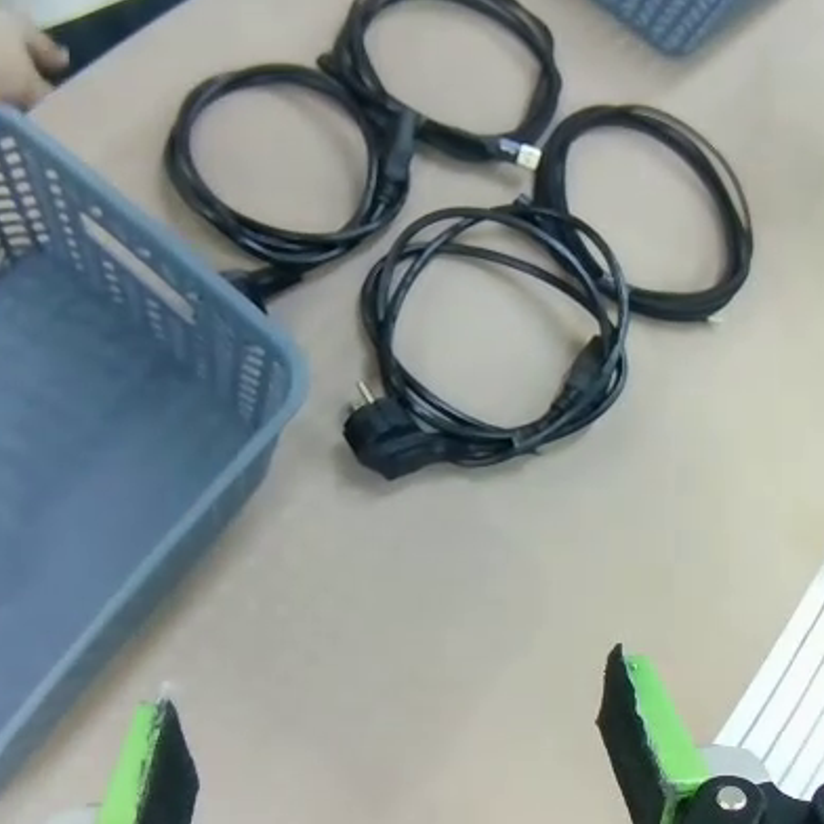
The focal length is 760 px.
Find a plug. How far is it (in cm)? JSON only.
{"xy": [385, 438], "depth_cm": 38.9}
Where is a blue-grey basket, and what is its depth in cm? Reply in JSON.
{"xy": [11, 406], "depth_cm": 38.2}
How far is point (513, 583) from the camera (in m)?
0.420
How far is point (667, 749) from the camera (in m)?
0.110
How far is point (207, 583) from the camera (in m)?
0.389
